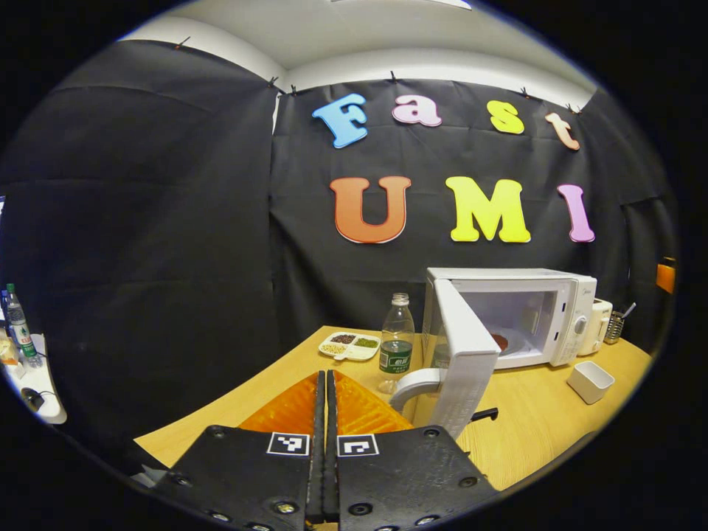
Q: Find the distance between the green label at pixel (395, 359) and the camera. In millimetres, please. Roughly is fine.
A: The camera is 377 millimeters from the green label at pixel (395, 359).
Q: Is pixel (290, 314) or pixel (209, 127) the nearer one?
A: The nearer one is pixel (209, 127).
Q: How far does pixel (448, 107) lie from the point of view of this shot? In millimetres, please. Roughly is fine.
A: Close to 774 millimeters.
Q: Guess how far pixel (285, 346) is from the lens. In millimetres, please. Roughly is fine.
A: I'd estimate 883 millimeters.
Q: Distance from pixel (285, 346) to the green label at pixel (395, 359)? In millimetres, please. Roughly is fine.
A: My estimate is 646 millimeters.
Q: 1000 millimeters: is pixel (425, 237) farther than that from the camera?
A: No.
